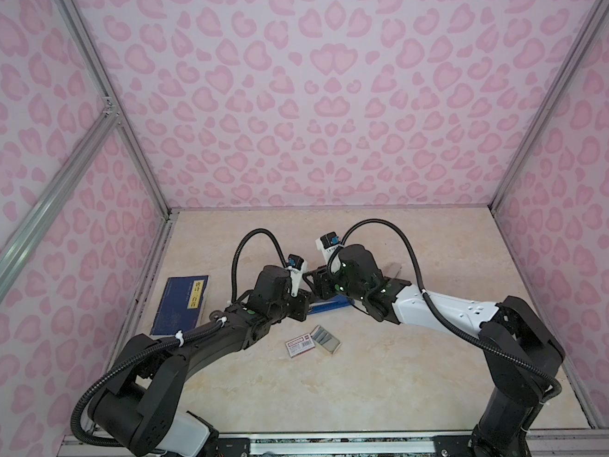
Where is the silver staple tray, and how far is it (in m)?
(319, 333), 0.927 m
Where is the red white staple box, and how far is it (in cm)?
(296, 346), 89.9 cm
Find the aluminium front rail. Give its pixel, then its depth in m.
(603, 453), 0.769 m
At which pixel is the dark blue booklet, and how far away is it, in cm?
(180, 305), 97.4 cm
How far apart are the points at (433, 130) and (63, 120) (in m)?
0.96
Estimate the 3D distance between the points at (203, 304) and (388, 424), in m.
0.57
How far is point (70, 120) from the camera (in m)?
0.80
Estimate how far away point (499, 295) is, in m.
1.02
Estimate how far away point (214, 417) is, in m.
0.81
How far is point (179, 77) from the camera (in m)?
0.91
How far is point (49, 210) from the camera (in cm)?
69.0
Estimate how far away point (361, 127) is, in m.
1.03
